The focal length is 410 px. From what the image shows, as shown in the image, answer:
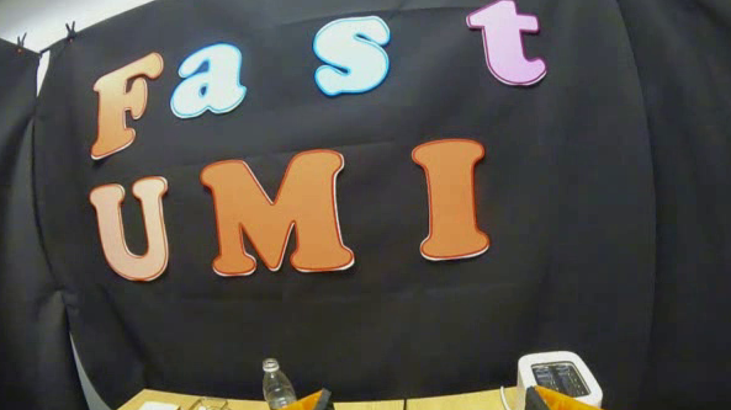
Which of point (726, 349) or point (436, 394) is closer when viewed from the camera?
point (726, 349)

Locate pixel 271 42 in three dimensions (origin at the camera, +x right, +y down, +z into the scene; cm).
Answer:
(-25.7, -47.8, 93.7)

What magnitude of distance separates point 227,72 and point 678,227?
1214mm

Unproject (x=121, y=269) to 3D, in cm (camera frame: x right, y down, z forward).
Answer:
(-67.6, 18.4, 92.3)

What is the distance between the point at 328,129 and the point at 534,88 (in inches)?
20.15

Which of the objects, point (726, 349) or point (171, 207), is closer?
point (726, 349)

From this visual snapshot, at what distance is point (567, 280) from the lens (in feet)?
2.761

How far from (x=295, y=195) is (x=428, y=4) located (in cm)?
65.0

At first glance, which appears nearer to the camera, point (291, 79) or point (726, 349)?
point (726, 349)

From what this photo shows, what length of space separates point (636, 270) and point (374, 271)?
0.657 meters

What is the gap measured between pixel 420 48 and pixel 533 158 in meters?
0.409

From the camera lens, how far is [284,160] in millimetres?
918

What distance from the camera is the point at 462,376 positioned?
2.852ft

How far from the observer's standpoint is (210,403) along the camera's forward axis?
2.329 feet

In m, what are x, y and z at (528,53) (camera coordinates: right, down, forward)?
(0.395, -0.443, 0.873)

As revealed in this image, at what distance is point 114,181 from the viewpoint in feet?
3.129

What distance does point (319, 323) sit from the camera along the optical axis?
35.97 inches

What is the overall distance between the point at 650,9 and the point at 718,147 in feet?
1.690

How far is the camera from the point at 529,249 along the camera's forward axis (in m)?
0.857

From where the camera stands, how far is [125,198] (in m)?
0.941

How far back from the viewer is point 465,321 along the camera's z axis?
87.2 cm
